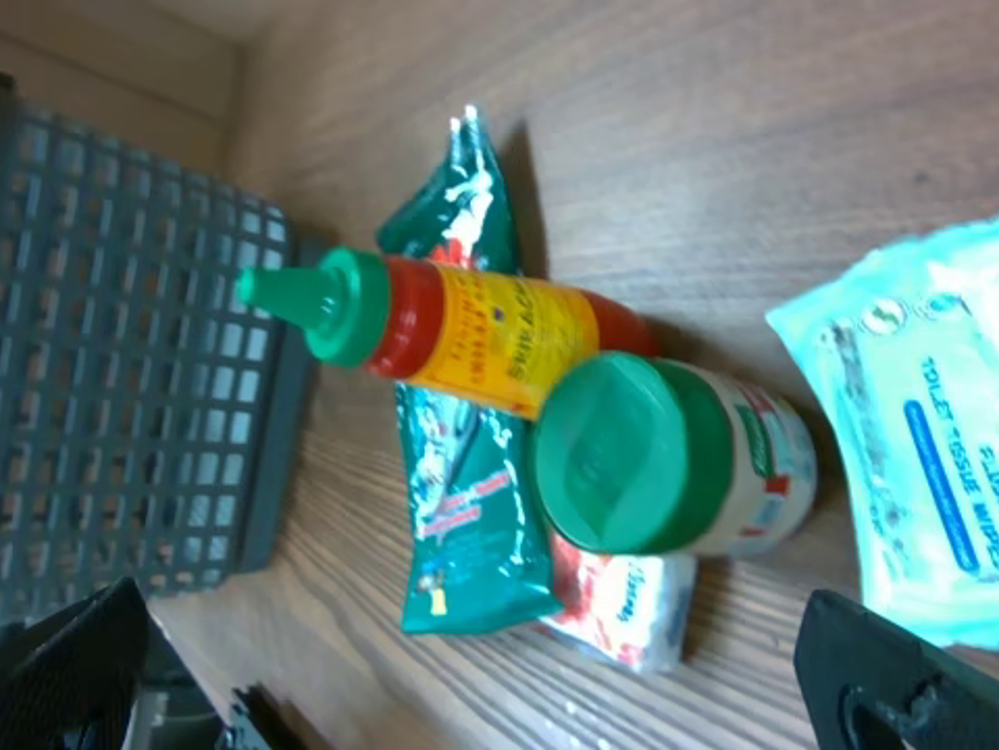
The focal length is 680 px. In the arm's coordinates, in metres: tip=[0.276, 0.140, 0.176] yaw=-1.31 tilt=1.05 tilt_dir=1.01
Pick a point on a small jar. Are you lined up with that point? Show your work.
Small jar: at (675, 457)
Where the gripper would land if lowered straight down: (888, 587)
Error right in the picture ≈ -0.037 m
Error up in the picture ≈ 0.037 m
Picture right, in the arm's axes = (cos(yaw), sin(yaw)) = (cos(-1.31), sin(-1.31)) = (0.258, -0.966)
Picture up, in the arm's axes = (-sin(yaw), cos(yaw)) = (0.966, 0.258)
Move = error right × picture right + error up × picture up = -0.037 × (0.258, -0.966) + 0.037 × (0.966, 0.258) = (0.026, 0.045) m
Goal = tip + move = (0.276, 0.140) + (0.026, 0.045) = (0.302, 0.185) m
Length of the move = √(0.026² + 0.045²) = 0.052 m
Lined up (within 0.02 m)? 0.052 ≥ 0.02, so no
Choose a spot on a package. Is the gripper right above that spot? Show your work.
Package: at (943, 344)
Where the gripper would land if lowered straight down: (888, 587)
Error right in the picture ≈ 0.022 m
Error up in the picture ≈ 0.069 m
Picture right, in the arm's axes = (cos(yaw), sin(yaw)) = (cos(-1.31), sin(-1.31)) = (0.258, -0.966)
Picture up, in the arm's axes = (-sin(yaw), cos(yaw)) = (0.966, 0.258)
Move = error right × picture right + error up × picture up = 0.022 × (0.258, -0.966) + 0.069 × (0.966, 0.258) = (0.072, -0.003) m
Goal = tip + move = (0.276, 0.140) + (0.072, -0.003) = (0.348, 0.137) m
Length of the move = √(0.072² + (-0.003)²) = 0.072 m
Lined up (within 0.02 m)? 0.072 ≥ 0.02, so no
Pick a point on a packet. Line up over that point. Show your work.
Packet: at (481, 569)
Where the gripper would land if lowered straight down: (888, 587)
Error right in the picture ≈ -0.181 m
Error up in the picture ≈ 0.001 m
Picture right, in the arm's axes = (cos(yaw), sin(yaw)) = (cos(-1.31), sin(-1.31)) = (0.258, -0.966)
Picture up, in the arm's axes = (-sin(yaw), cos(yaw)) = (0.966, 0.258)
Move = error right × picture right + error up × picture up = -0.181 × (0.258, -0.966) + 0.001 × (0.966, 0.258) = (-0.046, 0.175) m
Goal = tip + move = (0.276, 0.140) + (-0.046, 0.175) = (0.230, 0.315) m
Length of the move = √((-0.046)² + 0.175²) = 0.181 m
Already lined up (within 0.02 m)? 0.181 ≥ 0.02, so no
